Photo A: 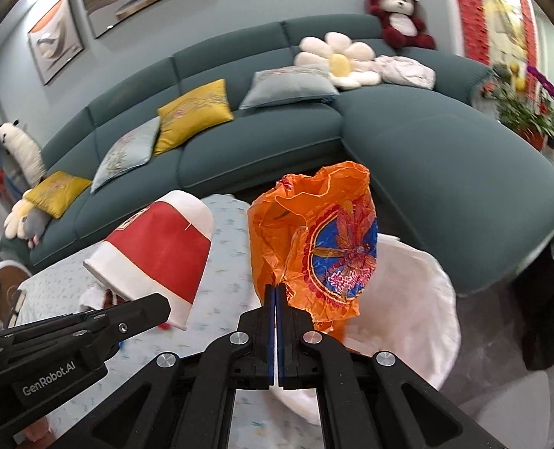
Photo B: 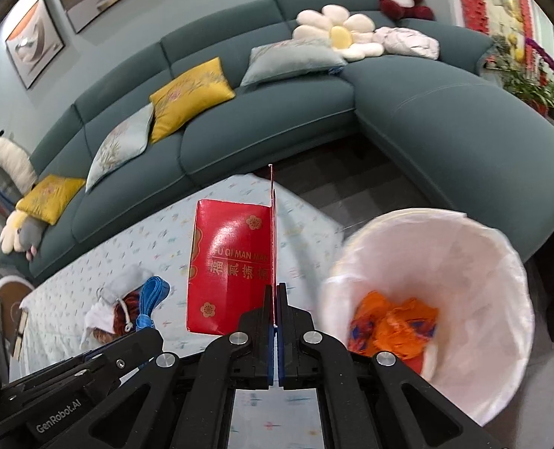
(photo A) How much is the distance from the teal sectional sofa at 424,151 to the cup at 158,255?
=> The teal sectional sofa at 424,151 and the cup at 158,255 sit about 64.0 centimeters from each other.
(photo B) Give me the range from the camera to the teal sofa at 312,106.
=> The range from the camera to the teal sofa at 312,106 is 74.6 centimeters.
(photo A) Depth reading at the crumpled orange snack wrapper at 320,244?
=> The camera sees the crumpled orange snack wrapper at 320,244 at a depth of 13.4 centimeters.
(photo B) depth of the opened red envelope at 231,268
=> The distance from the camera to the opened red envelope at 231,268 comes out to 13.0 centimeters.
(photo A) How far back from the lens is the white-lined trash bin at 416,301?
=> The distance from the camera to the white-lined trash bin at 416,301 is 27.2 centimeters.
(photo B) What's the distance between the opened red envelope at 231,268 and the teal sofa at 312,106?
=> Between the opened red envelope at 231,268 and the teal sofa at 312,106, the distance is 77.4 centimeters.
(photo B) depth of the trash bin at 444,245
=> The distance from the camera to the trash bin at 444,245 is 25.4 centimeters.
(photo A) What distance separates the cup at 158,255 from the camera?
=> The image puts the cup at 158,255 at a depth of 13.4 centimeters.
